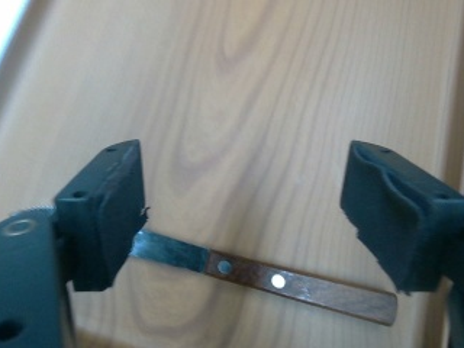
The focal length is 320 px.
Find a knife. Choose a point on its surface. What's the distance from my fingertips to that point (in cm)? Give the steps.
Where the fingertips would meet: at (250, 179), depth ~ 11.2 cm
Knife: at (370, 305), depth ~ 16.5 cm
Ahead = object depth - fingertip depth = 16.5 - 11.2 = 5.3 cm
Right of the fingertips ~ 6.8 cm
Down from the fingertips ~ 6.7 cm
Distance = sqrt(ahead**2 + right**2 + down**2) = sqrt(5.3**2 + 6.8**2 + 6.7**2) = 10.9 cm
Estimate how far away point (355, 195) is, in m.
0.10
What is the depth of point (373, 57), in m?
0.20
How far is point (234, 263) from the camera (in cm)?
16.8
